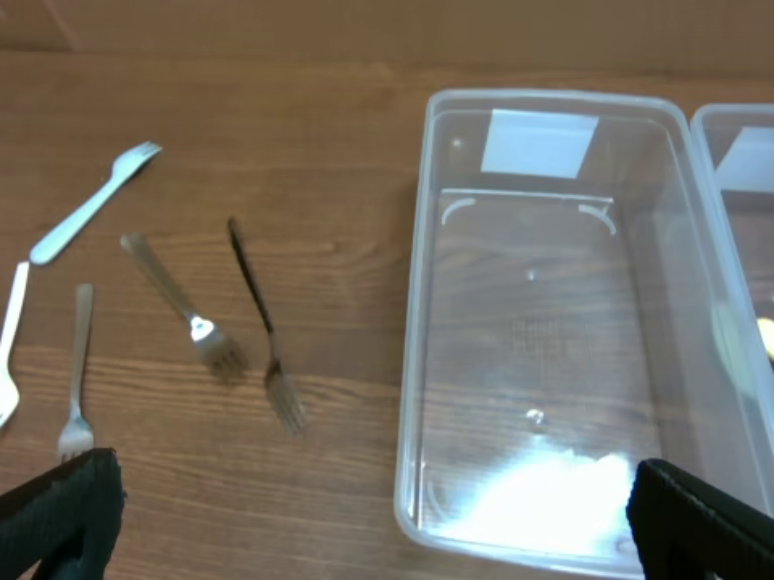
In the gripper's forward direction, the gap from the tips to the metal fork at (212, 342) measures 0.267 m.
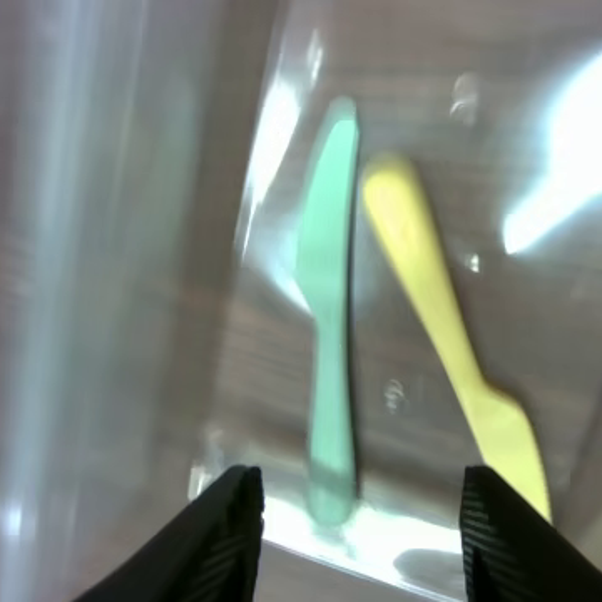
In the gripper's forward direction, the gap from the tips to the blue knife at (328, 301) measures 0.138 m.
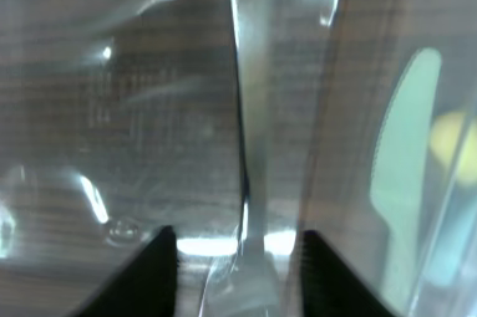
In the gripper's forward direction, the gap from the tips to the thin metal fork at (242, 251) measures 0.072 m.
